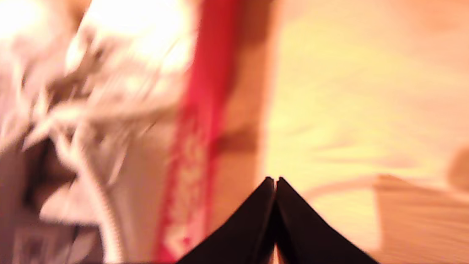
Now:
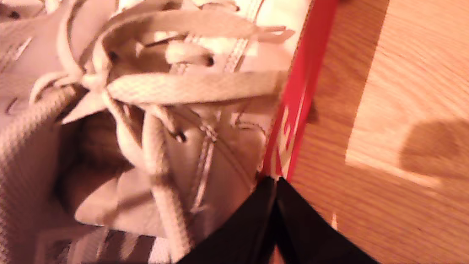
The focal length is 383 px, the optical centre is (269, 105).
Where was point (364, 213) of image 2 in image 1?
hidden
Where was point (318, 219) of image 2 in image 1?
on the gripper
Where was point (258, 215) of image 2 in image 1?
on the gripper
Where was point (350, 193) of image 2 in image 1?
hidden
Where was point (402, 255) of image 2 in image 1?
hidden
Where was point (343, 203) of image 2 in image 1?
hidden
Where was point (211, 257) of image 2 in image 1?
on the gripper
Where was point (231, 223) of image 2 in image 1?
on the gripper
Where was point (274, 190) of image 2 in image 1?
on the gripper
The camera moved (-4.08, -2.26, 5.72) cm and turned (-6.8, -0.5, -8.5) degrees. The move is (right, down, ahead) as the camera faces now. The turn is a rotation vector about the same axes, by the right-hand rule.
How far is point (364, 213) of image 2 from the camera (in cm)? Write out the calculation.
Same point in image 1: hidden, so can't triangulate
Depth by eye ≈ 19.3 cm
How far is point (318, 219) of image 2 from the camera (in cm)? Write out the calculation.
Same point in image 1: it moves with the camera, so can't triangulate
Depth by eye ≈ 9.9 cm
